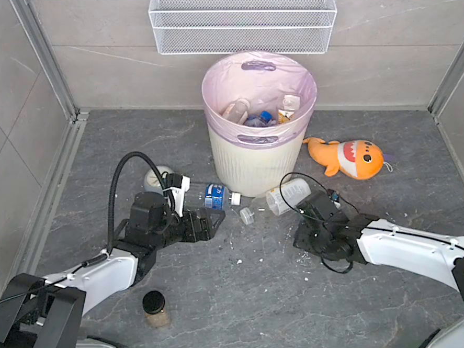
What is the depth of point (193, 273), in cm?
89.3
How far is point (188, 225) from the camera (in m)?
0.791
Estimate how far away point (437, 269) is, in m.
0.522
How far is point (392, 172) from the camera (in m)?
1.058
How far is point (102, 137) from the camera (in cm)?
116.3
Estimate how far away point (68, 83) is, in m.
1.185
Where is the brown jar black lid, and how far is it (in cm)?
(154, 304), 75.8 cm
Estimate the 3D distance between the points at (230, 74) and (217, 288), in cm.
51.5
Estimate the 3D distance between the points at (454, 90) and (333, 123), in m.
0.383
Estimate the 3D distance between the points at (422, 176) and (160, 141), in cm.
76.1
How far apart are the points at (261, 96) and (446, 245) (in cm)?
61.9
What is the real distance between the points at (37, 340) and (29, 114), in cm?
74.5
